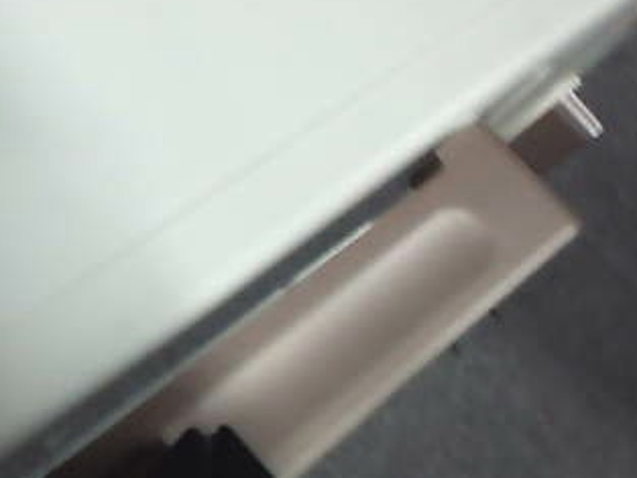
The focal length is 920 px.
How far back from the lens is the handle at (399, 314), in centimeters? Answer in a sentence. The camera sees the handle at (399, 314) at a depth of 14.8 centimeters.
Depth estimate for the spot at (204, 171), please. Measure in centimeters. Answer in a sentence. From the lens, the spot at (204, 171) is about 12.5 centimeters away.
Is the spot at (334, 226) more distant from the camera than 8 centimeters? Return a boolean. true
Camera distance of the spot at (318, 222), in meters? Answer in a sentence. The z-distance from the camera to the spot at (318, 222) is 0.129 meters.
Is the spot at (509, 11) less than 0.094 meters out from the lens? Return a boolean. false
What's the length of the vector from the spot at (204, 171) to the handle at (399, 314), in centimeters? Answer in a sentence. As the crow flies, the spot at (204, 171) to the handle at (399, 314) is 4.2 centimeters.
